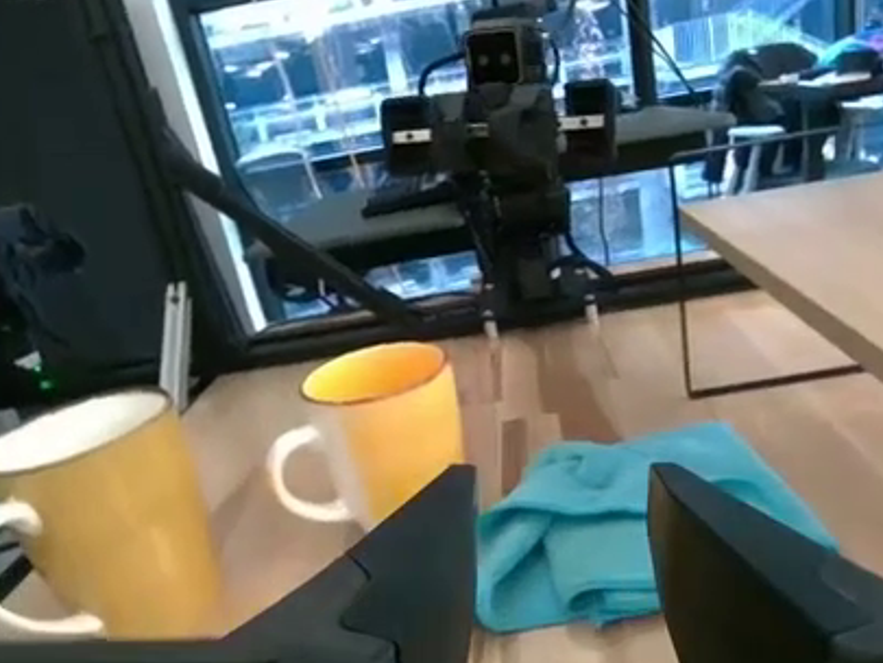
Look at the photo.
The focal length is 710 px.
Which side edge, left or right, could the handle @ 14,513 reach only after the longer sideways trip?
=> right
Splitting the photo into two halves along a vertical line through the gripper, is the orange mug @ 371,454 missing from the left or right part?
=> right
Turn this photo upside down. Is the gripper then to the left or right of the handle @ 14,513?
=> left
